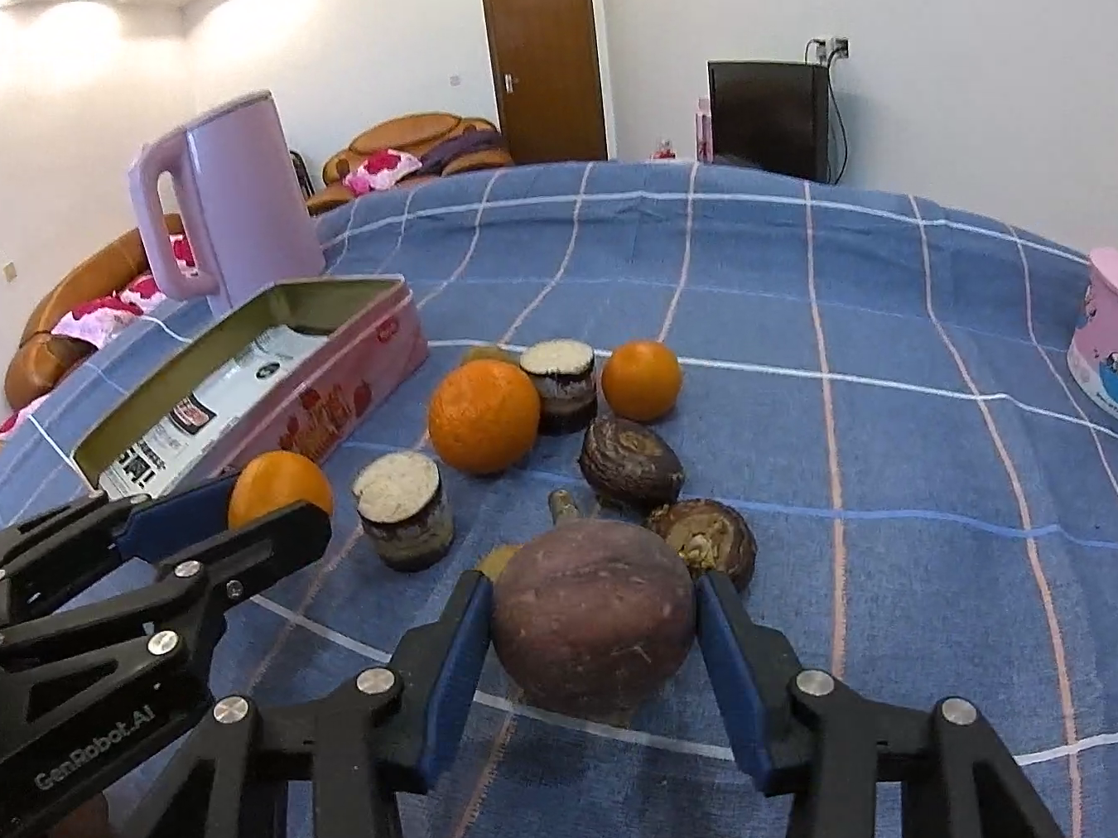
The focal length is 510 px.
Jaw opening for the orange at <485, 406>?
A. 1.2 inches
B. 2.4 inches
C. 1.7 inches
C.
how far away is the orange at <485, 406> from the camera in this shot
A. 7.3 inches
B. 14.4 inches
A.
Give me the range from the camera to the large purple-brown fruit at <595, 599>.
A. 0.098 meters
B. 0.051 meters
A.
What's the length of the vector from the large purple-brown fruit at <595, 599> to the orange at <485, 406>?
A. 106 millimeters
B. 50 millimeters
A.
